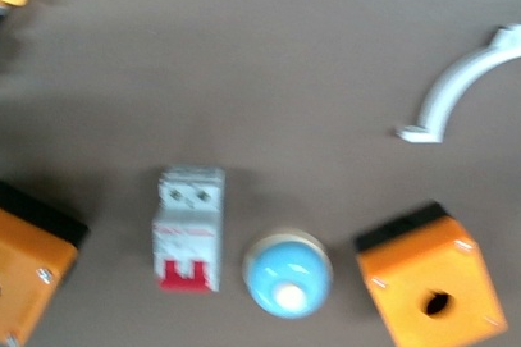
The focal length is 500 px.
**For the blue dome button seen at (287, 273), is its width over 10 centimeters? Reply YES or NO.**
NO

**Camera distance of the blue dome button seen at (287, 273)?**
Estimated at 34.5 centimeters.

